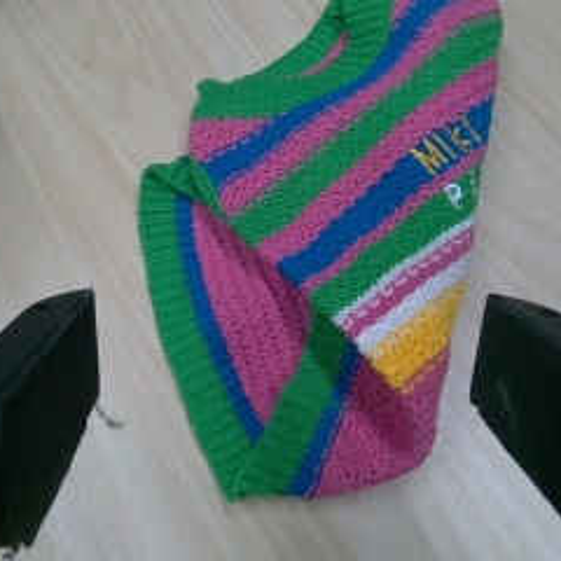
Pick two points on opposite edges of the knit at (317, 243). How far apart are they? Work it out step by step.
True size ≈ 13.6 cm
Opposite edges: (139, 217), (465, 265)
Apparent size = √((465 - 139)² + (265 - 217)²) = 330 px
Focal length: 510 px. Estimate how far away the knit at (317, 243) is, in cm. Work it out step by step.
Depth = focal length · true size / apparent size = 510 · 13.6 / 330 = 21.0 cm
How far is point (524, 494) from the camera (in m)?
0.177
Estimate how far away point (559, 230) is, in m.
0.212
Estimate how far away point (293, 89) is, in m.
0.231
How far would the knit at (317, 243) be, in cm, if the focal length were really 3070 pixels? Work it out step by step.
Depth = focal length · true size / apparent size = 3070 · 13.6 / 330 = 126.5 cm
